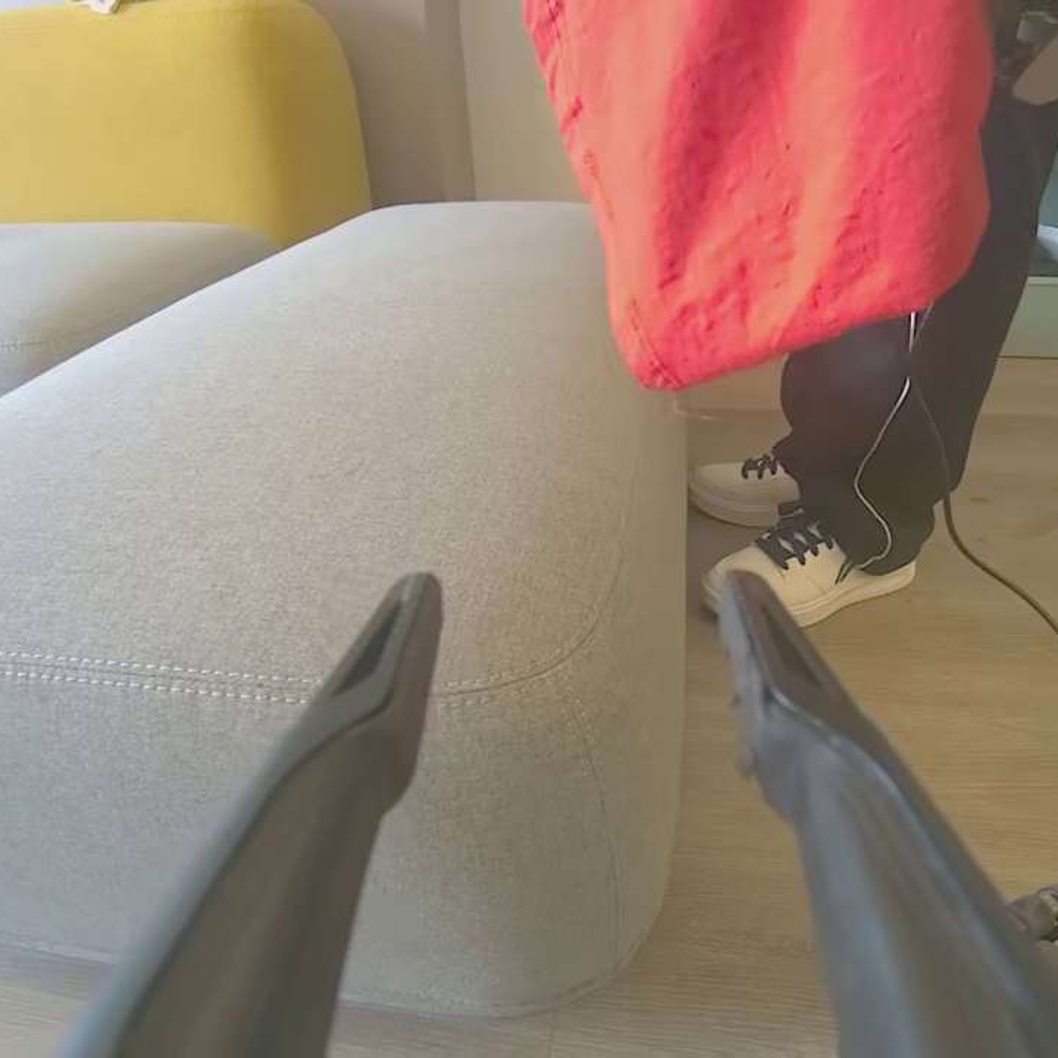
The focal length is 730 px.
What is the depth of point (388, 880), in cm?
33.6
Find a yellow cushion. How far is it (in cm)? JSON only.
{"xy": [165, 112], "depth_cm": 106.6}
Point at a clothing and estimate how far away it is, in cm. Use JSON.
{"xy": [772, 119], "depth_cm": 22.4}
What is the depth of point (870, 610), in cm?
90.3
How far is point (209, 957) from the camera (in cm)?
6.2
